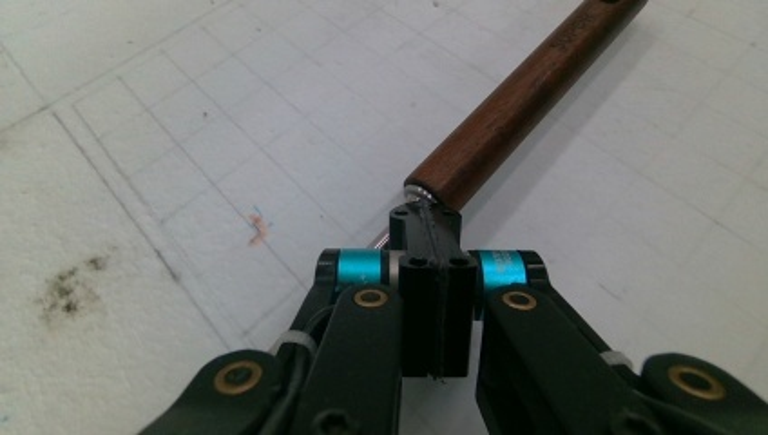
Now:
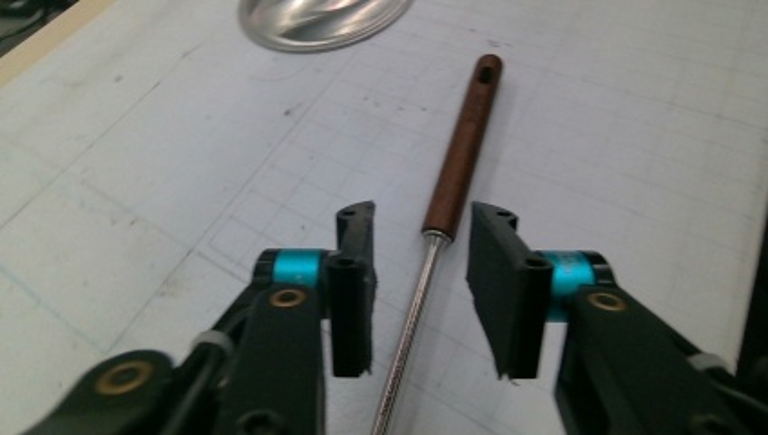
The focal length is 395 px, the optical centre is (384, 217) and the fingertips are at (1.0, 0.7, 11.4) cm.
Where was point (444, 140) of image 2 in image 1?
[450, 50]
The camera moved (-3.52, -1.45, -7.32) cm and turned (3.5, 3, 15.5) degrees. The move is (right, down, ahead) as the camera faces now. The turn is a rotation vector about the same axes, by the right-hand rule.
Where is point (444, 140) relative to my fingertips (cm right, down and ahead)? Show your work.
In image 1: (450, 50)
Lens distortion: small
With the camera's turn undone = (450, 50) rotated by (-3.5, -3, -15.5) degrees = (385, 70)
Disparity in y = 70 − 140 = -70 px
Pixels from centre = 70 − 217 = -147 px
Depth = (focal length × move down − pixels from centre × move ahead) / disparity = (395 × (-1.45) − (-147) × (-7.32)) / (-70) = (-572.75 − 1076.04) / (-70) = -1648.79 / (-70) = 23.6 cm
Right of the camera = (x − centre x) × depth / focal length = (444 − 384) × 23.6 / 395 = 3.6 cm
Down from the camera = (y − centre y) × depth / focal length = (140 − 217) × 23.6 / 395 = -4.6 cm
Offset = (right, down, depth) − fingertips = (3.6, -4.6, 23.6) − (1.0, 0.7, 11.4) = (2.6, -5.3, 12.2) cm
Would closing now pinch that exact spot? no
